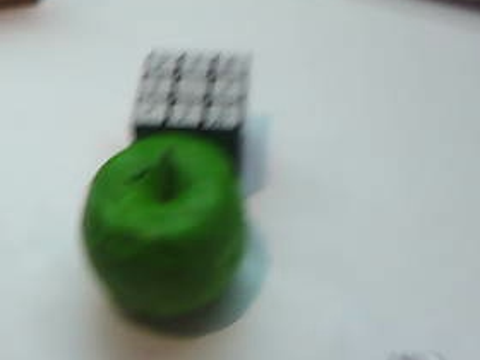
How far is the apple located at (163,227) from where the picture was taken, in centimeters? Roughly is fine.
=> The depth is 34 cm.
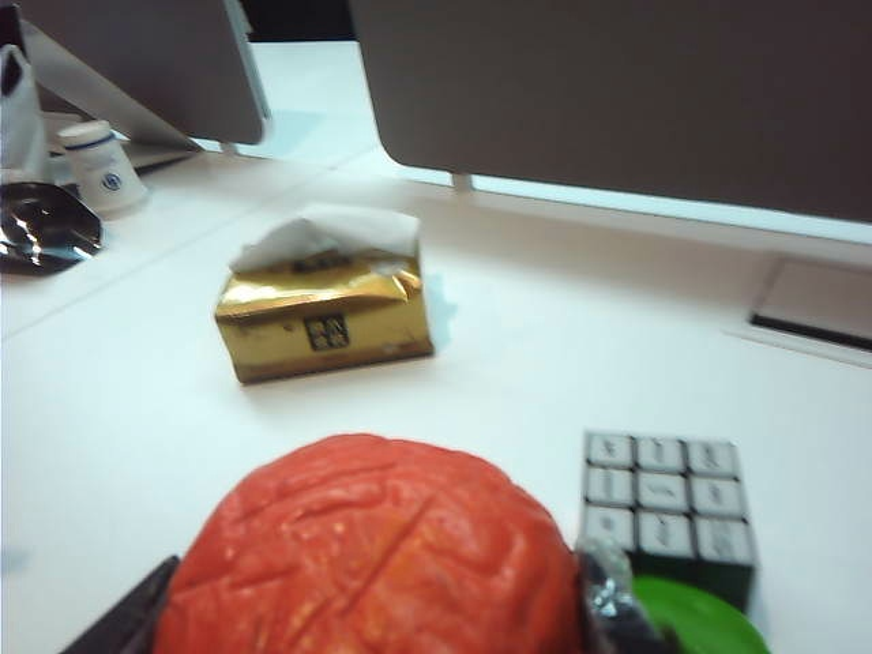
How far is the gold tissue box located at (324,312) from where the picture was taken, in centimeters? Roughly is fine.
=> The depth is 40 cm.
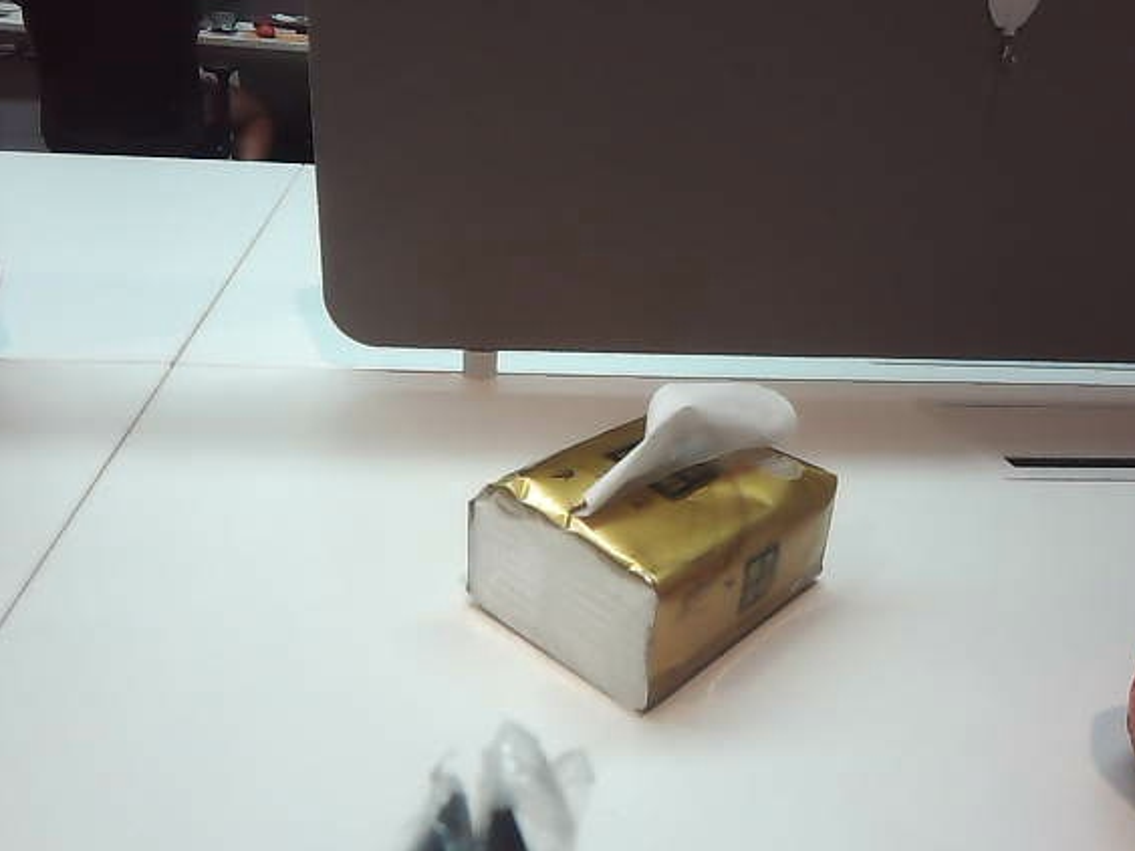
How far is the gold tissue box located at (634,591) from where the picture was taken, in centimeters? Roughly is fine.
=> The depth is 33 cm.
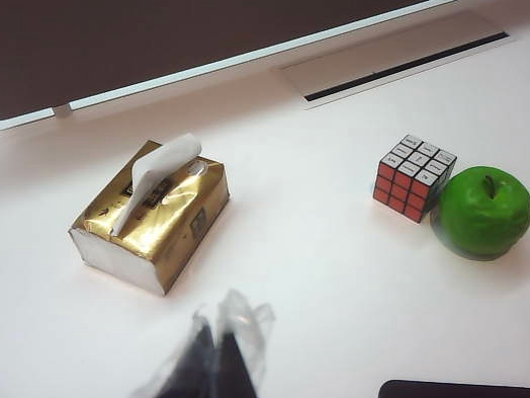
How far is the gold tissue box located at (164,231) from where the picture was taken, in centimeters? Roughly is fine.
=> The depth is 42 cm.
